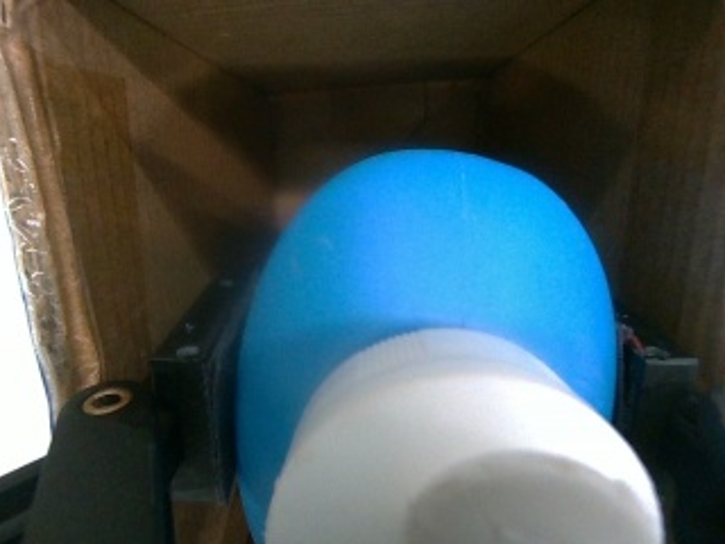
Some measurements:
What is the depth value of pixel (712, 209)? 7.2 centimeters
Work out how far pixel (263, 452) is from the camera's viewpoint. 7.3 centimeters
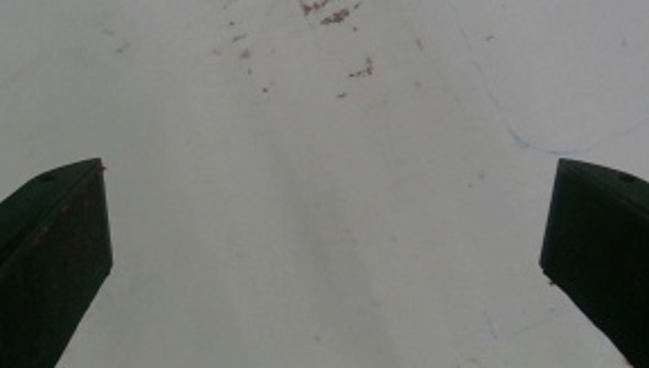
What is the depth value of pixel (66, 285)? 7.6 centimeters
Work out how far pixel (276, 143) is from the camera's viewpoint. 26.2 centimeters
